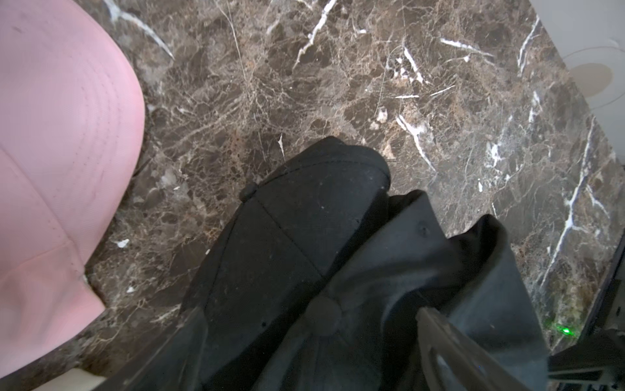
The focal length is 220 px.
To have my jaws aim straight at the pink cap, which way in my camera view: up or down?
up
tcp to the pink cap along the approach axis, how far
7.6 cm
My fingers vs the pink cap: how far apart, left to right?
left 14.3 cm
